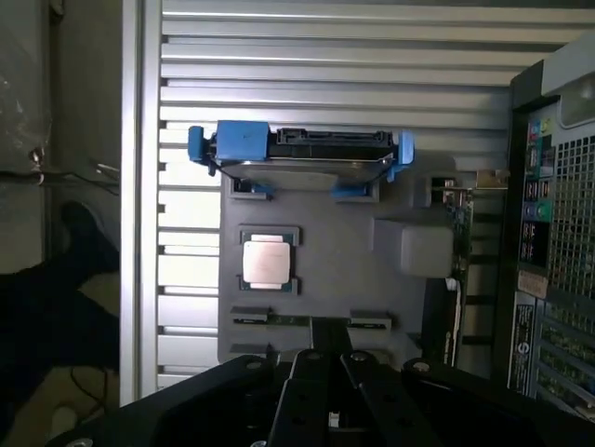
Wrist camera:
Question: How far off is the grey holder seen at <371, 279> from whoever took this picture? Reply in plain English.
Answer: About 34.3 cm from the camera.

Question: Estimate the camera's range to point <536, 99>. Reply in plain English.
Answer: It's about 29.0 cm away.

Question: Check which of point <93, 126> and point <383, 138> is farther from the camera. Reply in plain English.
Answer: The more distant is point <93, 126>.

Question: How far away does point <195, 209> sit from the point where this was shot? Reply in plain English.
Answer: Roughly 35.5 cm from the viewpoint.

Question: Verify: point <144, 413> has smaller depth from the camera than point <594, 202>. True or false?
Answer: True

